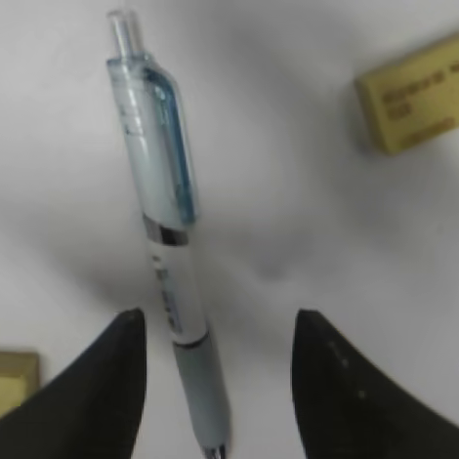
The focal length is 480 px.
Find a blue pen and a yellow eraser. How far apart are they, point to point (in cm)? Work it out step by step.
Blue pen: pixel (144, 88), depth: about 12.6 cm
Yellow eraser: pixel (447, 85), depth: about 12.2 cm
Offset across the image: about 7.7 cm
Depth offset = 12.6 - 12.2 = 0.4 cm
Straight-line distance = sqrt(offset across the image^2 + depth offset^2) = sqrt(7.7^2 + 0.4^2) = 7.7 cm
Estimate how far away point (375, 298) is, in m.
0.153
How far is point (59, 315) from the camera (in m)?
0.151
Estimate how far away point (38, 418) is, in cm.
7.3
